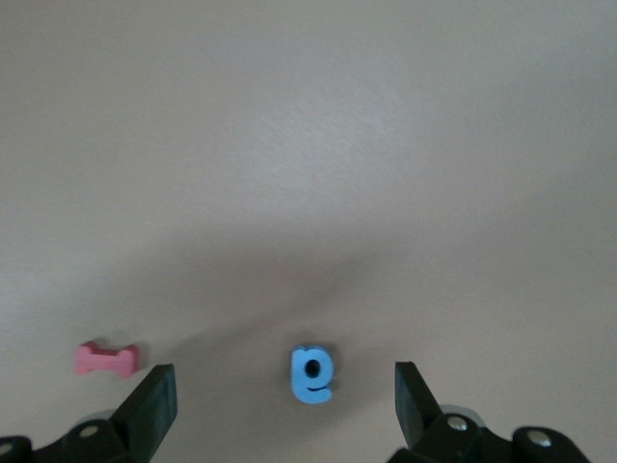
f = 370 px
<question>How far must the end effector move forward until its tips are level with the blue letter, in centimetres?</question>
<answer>5.2 centimeters</answer>
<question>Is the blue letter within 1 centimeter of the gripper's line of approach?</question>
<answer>no</answer>
